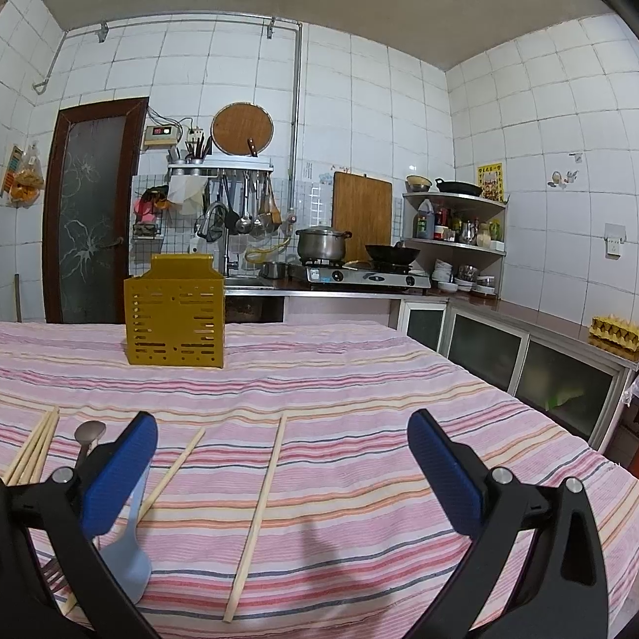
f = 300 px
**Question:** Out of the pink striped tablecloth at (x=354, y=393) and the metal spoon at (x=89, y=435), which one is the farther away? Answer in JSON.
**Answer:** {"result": "pink striped tablecloth"}

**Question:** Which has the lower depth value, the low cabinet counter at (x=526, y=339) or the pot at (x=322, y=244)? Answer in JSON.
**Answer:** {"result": "low cabinet counter"}

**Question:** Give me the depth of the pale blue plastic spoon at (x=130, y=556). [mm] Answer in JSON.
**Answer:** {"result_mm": 127}

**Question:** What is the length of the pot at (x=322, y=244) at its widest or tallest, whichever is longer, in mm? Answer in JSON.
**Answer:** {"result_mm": 230}

